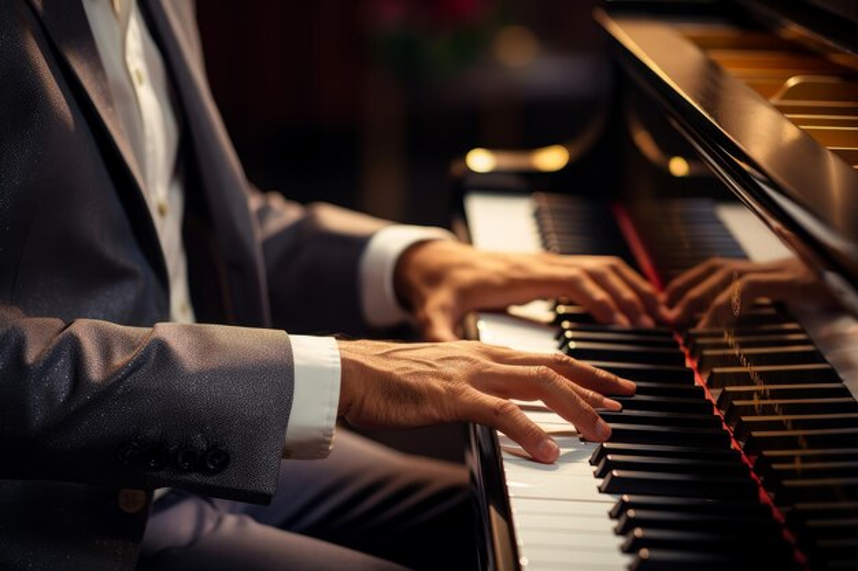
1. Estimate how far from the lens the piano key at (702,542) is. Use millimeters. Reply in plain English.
I'd estimate 945 mm.
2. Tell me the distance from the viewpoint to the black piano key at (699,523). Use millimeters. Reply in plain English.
It's roughly 962 mm from the lens.
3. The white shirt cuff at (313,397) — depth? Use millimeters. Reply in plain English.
It's roughly 1043 mm from the lens.
